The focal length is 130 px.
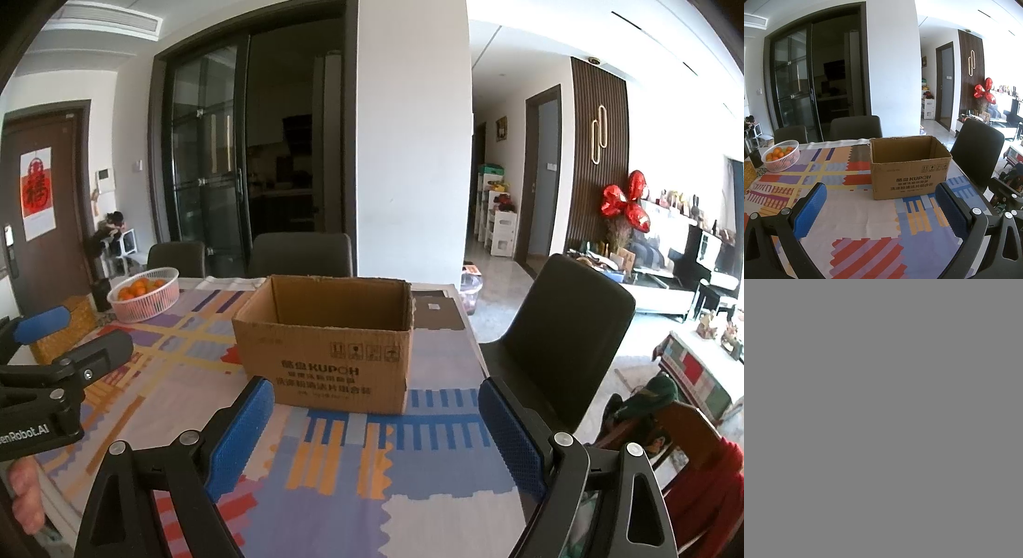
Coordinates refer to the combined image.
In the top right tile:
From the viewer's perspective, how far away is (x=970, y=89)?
213.5 centimetres

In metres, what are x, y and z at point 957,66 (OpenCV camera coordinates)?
(1.518, -1.527, 2.112)

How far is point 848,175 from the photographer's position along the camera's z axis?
51.3cm

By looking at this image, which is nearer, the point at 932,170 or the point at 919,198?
the point at 932,170

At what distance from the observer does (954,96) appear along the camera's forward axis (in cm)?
244.6

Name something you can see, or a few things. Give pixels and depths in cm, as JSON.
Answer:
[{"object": "brown cardboard box", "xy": [909, 169], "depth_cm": 34.3}, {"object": "table", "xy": [861, 214], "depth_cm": 34.3}, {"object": "bench", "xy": [848, 206], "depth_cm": 37.3}]

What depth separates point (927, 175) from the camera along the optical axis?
0.360 m

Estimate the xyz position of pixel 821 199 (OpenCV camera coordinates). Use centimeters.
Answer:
(-5.3, 5.0, 9.4)

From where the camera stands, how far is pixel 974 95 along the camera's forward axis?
212.4 centimetres

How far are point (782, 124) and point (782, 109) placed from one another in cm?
22.8

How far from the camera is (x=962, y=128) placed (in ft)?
2.837

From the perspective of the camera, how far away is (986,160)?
636 millimetres

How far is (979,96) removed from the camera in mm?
2068

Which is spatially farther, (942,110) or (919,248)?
(942,110)

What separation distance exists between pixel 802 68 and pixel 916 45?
1.464 m

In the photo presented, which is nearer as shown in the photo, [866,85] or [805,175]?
[805,175]

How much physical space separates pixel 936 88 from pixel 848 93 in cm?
270.1

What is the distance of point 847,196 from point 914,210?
0.230m
